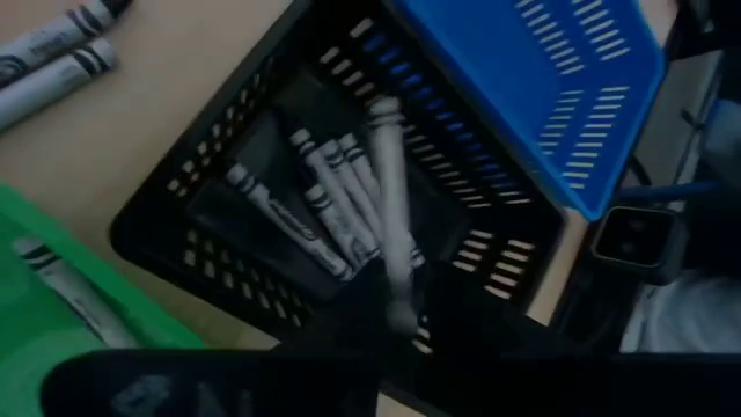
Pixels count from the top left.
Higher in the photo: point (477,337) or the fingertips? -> In the photo, the fingertips appear higher than point (477,337).
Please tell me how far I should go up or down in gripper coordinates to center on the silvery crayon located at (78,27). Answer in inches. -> The up/down move of the end effector in its own frame that lines it up with the silvery crayon located at (78,27) is 2.8 in up.
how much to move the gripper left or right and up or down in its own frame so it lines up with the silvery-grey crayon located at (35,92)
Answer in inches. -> The alignment correction needed for the silvery-grey crayon located at (35,92) in gripper coordinates is 4.7 in to the left and 2.0 in up.
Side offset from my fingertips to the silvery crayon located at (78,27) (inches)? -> Just about 4.3 in to the left.
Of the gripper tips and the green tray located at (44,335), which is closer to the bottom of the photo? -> The green tray located at (44,335) is closer to the bottom edge than the gripper tips.
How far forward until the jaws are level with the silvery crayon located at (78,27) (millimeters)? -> The silvery crayon located at (78,27) is 41 mm ahead.
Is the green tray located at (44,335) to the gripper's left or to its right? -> I'd say left.
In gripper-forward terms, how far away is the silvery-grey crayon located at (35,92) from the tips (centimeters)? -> About 2.8 cm, forward only.
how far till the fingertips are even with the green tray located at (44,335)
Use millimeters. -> The green tray located at (44,335): 10 mm.
